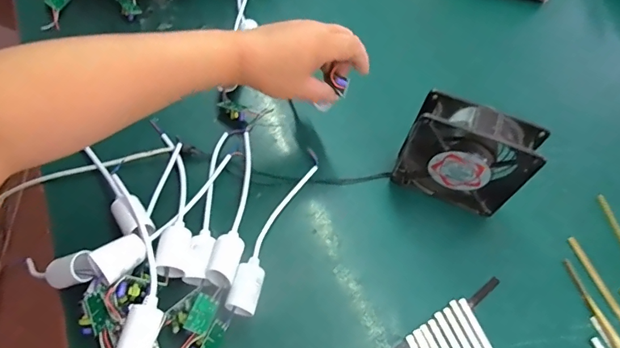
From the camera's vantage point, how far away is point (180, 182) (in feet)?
1.528

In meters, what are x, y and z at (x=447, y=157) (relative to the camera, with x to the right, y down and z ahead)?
(0.140, -0.017, 0.445)

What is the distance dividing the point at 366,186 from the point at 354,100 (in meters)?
0.322

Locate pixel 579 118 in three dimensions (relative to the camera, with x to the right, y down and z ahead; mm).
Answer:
(432, -89, 714)

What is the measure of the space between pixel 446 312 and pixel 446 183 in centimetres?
13.5

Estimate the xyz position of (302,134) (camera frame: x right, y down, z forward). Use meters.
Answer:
(-0.011, -0.051, 0.549)

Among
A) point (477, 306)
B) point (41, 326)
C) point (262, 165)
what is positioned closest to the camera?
point (477, 306)

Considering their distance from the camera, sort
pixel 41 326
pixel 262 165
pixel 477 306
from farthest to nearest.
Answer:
pixel 41 326 → pixel 262 165 → pixel 477 306

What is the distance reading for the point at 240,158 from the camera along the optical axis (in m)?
0.498

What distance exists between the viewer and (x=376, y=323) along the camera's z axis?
416 millimetres

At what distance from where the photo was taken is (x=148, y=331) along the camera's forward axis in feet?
1.154

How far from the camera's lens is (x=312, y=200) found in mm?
481

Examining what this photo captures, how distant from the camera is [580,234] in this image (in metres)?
0.498

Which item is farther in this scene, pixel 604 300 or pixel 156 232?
pixel 604 300

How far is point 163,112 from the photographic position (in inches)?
20.94

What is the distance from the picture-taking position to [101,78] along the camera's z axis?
0.334 m

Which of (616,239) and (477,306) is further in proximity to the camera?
(616,239)

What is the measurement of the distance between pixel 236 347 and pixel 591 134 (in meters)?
0.644

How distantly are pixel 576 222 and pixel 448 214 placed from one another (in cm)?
14.8

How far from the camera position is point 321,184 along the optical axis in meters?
0.495

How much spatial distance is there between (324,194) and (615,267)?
325 mm

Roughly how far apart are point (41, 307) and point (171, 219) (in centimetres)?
32.8
